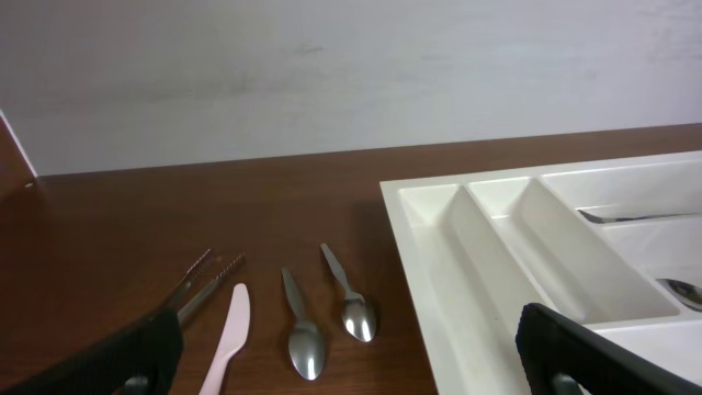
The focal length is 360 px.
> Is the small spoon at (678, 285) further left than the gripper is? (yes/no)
no
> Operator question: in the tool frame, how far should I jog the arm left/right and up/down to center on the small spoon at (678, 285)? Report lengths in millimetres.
right: 289 mm, then down: 135 mm
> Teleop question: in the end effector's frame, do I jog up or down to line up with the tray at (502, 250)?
down
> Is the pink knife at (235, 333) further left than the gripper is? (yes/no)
yes
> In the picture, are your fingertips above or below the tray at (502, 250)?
below
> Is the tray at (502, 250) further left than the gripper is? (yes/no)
no
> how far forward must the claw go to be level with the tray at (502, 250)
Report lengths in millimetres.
182 mm
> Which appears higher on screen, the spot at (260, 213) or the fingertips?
the spot at (260, 213)
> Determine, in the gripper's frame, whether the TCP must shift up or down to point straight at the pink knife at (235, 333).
down
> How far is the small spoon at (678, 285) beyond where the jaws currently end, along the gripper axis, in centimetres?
17.6 cm
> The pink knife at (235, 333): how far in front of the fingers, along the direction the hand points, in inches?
5.9 in
